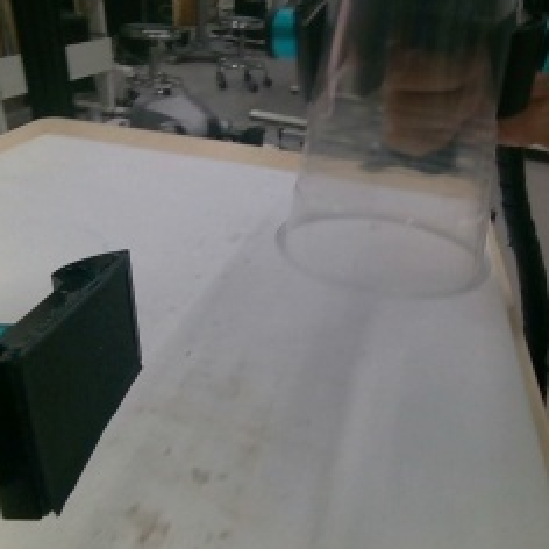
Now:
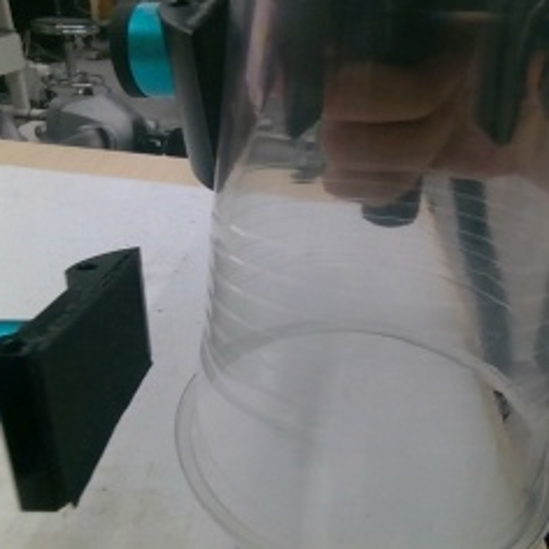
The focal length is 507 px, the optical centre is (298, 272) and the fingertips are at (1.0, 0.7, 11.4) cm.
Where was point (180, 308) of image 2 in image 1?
[263, 260]
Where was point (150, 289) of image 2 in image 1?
[238, 244]
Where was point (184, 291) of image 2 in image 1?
[266, 249]
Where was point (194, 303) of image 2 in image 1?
[274, 258]
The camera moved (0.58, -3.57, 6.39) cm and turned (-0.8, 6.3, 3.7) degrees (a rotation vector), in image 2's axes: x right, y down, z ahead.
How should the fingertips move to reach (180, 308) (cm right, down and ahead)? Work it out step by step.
Match in image 1: (263, 260)
Lens distortion: small
With the camera's turn undone = (263, 260) rotated by (0.8, -6.3, -3.7) degrees = (205, 257)
Shift in y = 257 - 308 = -51 px
Pixels from centre = 257 - 272 = -15 px
Depth = (focal length * move down - pixels from centre * move ahead) / shift = (507 * (-3.57) - (-15) * 6.39) / (-51) = (-1809.99 - (-95.85)) / (-51) = -1714.14 / (-51) = 33.6 cm
Right of the camera = (x - centre x) * depth / focal length = (180 - 298) * 33.6 / 507 = -7.8 cm
Down from the camera = (y - centre y) * depth / focal length = (308 - 272) * 33.6 / 507 = 2.4 cm
From the fingertips = (right, down, depth) - fingertips = (-7.8, 2.4, 33.6) - (1.0, 0.7, 11.4) = (-8.8, 1.7, 22.2) cm
Between the fingers? no
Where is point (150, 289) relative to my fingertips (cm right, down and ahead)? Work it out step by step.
Match in image 1: (238, 244)
Lens distortion: small
With the camera's turn undone = (238, 244) rotated by (0.8, -6.3, -3.7) degrees = (178, 242)
Shift in y = 242 - 289 = -47 px
Pixels from centre = 242 - 272 = -30 px
Depth = (focal length * move down - pixels from centre * move ahead) / shift = (507 * (-3.57) - (-30) * 6.39) / (-47) = (-1809.99 - (-191.7)) / (-47) = -1618.29 / (-47) = 34.4 cm
Right of the camera = (x - centre x) * depth / focal length = (150 - 298) * 34.4 / 507 = -10.0 cm
Down from the camera = (y - centre y) * depth / focal length = (289 - 272) * 34.4 / 507 = 1.2 cm
From the fingertips = (right, down, depth) - fingertips = (-10.0, 1.2, 34.4) - (1.0, 0.7, 11.4) = (-11.0, 0.5, 23.0) cm
Between the fingers? no
